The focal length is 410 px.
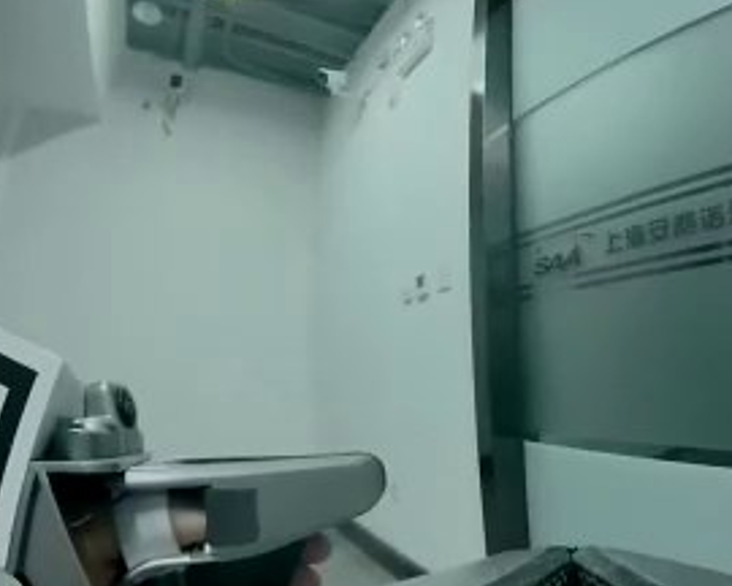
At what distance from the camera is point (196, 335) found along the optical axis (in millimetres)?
2990

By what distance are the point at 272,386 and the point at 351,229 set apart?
4.242 ft

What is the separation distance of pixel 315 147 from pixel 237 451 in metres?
2.258

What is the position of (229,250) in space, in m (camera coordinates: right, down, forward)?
(-0.956, -0.293, 3.126)

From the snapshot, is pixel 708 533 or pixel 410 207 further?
pixel 410 207

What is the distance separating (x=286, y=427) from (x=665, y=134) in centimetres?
292.5

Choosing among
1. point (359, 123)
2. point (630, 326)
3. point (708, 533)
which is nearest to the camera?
point (708, 533)

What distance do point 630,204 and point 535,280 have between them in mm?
375

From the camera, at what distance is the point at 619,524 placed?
776mm

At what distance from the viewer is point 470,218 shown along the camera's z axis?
1.360 m

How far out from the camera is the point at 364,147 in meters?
2.442

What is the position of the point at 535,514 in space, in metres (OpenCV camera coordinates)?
(0.459, 0.672, 1.060)

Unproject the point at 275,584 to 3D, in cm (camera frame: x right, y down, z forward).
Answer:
(-5.9, 14.2, 19.6)

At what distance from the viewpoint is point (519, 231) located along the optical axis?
1.235 meters

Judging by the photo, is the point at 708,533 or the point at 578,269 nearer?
the point at 708,533

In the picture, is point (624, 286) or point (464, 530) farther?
point (464, 530)

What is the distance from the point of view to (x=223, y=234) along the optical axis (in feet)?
10.273

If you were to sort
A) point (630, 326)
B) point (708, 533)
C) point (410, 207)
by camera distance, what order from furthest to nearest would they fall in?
point (410, 207) > point (630, 326) > point (708, 533)

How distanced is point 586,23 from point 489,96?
1.307ft

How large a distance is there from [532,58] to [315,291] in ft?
7.041

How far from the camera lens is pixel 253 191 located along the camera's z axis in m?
3.228

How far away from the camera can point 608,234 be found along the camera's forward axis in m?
0.907

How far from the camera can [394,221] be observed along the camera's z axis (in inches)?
76.76
